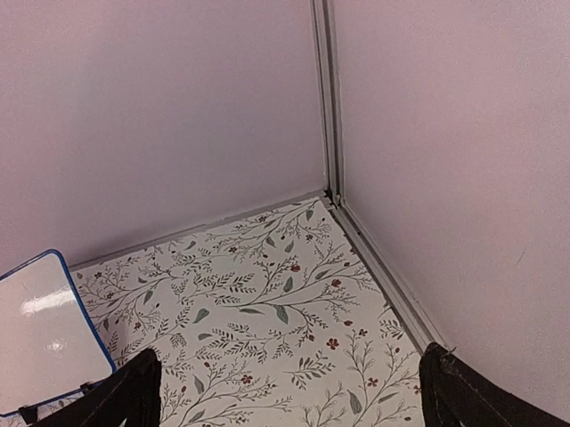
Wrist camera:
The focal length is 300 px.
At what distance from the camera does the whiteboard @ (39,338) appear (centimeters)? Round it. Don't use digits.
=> thirty-two centimetres
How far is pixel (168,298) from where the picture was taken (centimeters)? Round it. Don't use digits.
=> forty-eight centimetres
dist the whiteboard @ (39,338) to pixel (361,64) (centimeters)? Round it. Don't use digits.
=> sixty-four centimetres
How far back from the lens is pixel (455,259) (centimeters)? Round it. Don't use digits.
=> thirty-two centimetres
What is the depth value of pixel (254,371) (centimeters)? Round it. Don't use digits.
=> thirty-seven centimetres
